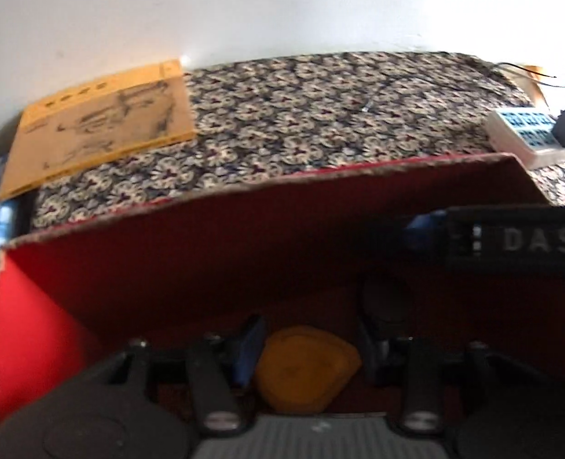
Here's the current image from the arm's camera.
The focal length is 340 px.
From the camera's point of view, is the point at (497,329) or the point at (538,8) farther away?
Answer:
point at (538,8)
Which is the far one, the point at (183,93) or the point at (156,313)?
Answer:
point at (183,93)
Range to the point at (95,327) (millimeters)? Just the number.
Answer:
201
